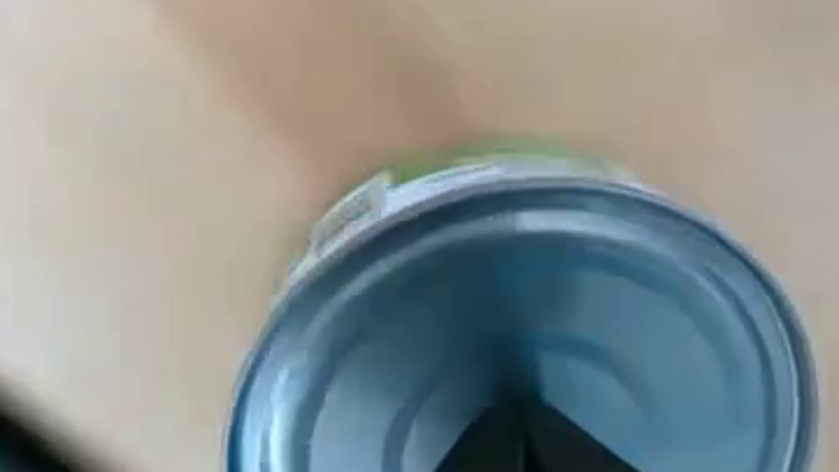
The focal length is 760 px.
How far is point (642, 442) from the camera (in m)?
0.119
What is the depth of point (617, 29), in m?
0.105
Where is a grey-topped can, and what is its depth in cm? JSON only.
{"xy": [505, 273], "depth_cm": 10.5}
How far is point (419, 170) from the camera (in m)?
0.110
